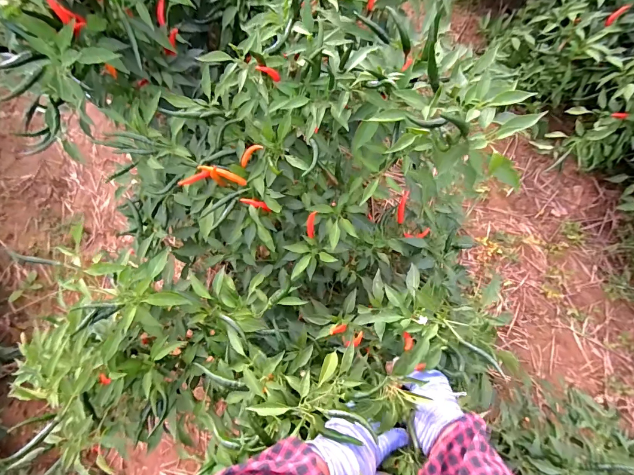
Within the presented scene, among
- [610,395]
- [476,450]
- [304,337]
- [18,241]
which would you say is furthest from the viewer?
[18,241]

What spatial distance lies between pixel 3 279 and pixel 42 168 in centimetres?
44.3

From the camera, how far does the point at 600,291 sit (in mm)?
1211

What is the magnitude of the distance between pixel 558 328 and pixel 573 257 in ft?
0.862

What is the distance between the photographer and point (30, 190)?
4.422ft

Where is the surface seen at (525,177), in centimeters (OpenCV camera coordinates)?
(78.5, -22.4, 134.1)

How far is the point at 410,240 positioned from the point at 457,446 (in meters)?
0.360

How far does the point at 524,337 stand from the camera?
1140mm

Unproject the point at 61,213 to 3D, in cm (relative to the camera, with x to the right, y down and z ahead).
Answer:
(-99.1, -9.1, 134.7)

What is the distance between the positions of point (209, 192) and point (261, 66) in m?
0.191

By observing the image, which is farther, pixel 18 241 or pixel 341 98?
pixel 18 241

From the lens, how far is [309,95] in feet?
1.599

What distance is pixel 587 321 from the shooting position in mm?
1201

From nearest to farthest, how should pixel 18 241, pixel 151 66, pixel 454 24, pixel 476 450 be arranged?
pixel 476 450 → pixel 151 66 → pixel 18 241 → pixel 454 24

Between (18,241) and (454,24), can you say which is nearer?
(18,241)

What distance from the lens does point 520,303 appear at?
1.177 m

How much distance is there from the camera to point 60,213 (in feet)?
4.421

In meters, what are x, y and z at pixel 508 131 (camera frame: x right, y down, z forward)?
(0.205, -0.114, 0.383)

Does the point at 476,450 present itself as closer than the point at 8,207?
Yes

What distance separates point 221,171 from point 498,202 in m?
1.177

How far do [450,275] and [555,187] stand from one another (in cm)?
97.6

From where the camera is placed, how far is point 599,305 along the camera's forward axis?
3.960 feet

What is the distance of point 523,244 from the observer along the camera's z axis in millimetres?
1247
